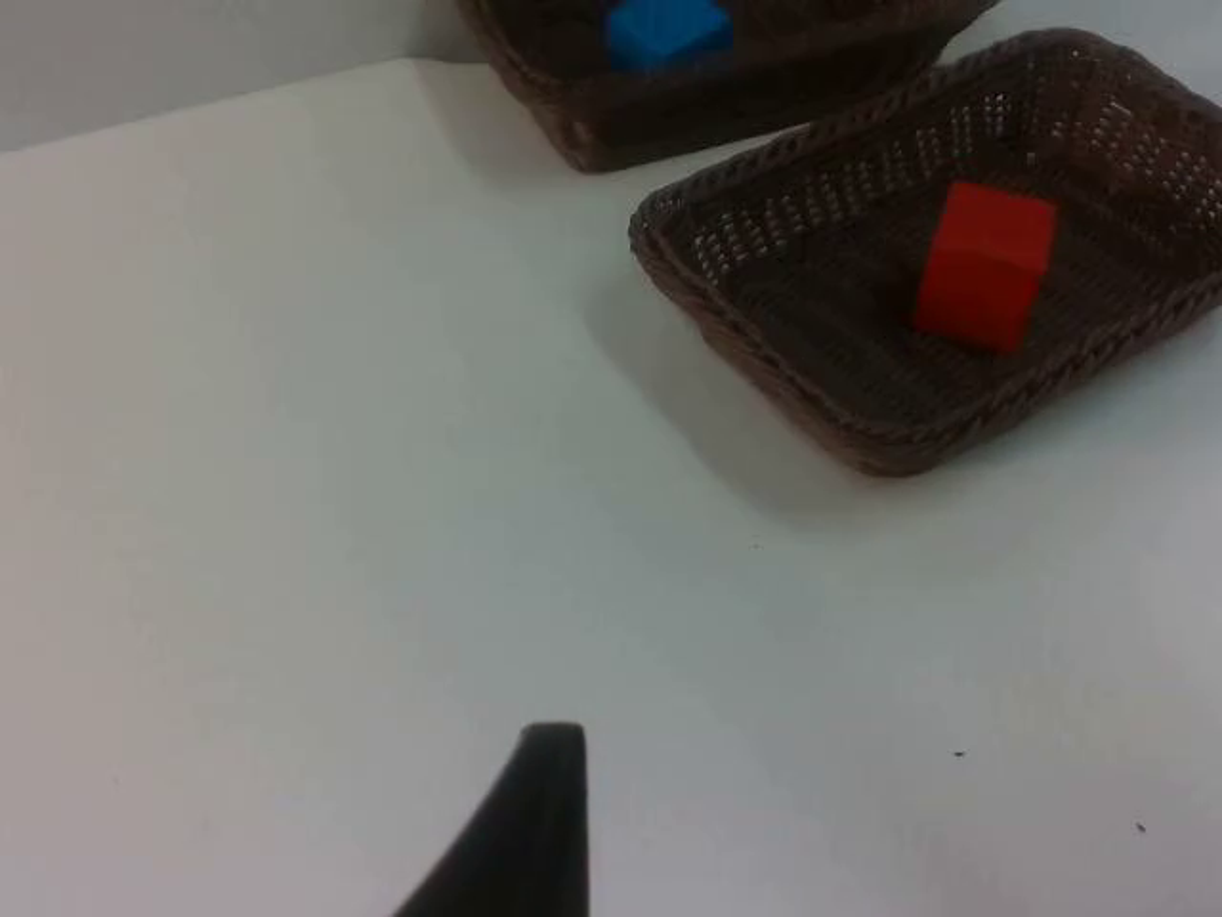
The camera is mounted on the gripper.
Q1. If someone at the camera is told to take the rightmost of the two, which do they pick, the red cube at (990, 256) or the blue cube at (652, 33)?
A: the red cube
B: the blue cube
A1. A

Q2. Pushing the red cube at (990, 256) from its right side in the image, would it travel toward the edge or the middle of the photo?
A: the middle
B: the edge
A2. A

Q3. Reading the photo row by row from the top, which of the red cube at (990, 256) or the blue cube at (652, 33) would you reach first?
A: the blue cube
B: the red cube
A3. A

